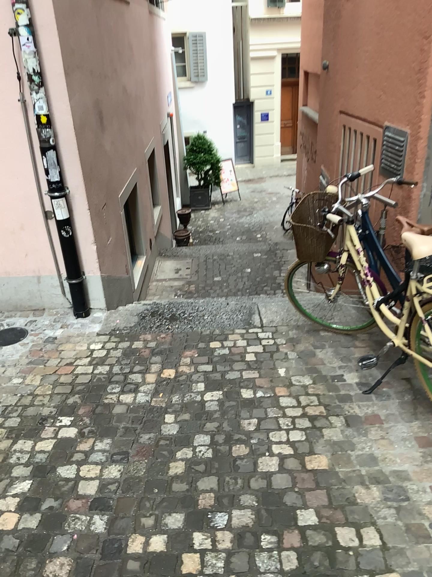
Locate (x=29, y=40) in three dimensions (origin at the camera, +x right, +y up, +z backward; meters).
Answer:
(-1.18, 1.53, -3.03)

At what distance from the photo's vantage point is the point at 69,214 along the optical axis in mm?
3551

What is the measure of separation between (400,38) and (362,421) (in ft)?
7.96

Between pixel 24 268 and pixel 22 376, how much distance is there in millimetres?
1047

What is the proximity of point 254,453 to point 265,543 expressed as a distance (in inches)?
20.1

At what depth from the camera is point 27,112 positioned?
10.5 ft

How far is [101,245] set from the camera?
409cm

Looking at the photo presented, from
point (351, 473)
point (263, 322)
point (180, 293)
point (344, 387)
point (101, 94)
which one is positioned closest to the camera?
point (351, 473)

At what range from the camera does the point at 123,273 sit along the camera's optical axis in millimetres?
4719

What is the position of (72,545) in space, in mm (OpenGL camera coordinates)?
(-558, -1026, -1868)

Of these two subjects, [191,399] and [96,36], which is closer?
[191,399]

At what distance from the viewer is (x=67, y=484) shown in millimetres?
2164

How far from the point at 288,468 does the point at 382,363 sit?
1002mm

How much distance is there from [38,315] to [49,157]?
1.29 metres

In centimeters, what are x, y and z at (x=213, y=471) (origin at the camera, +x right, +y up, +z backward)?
(-1, -87, -221)

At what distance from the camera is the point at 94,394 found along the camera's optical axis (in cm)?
285

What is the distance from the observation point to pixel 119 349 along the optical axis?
3387mm

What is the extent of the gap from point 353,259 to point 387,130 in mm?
1175

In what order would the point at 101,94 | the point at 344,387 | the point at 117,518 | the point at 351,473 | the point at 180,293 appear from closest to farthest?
1. the point at 117,518
2. the point at 351,473
3. the point at 344,387
4. the point at 101,94
5. the point at 180,293

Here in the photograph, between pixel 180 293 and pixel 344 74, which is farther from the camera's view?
pixel 180 293

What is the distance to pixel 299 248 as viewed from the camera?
291 centimetres

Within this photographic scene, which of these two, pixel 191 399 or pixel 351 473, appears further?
pixel 191 399

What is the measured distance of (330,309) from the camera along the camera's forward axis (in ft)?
12.1
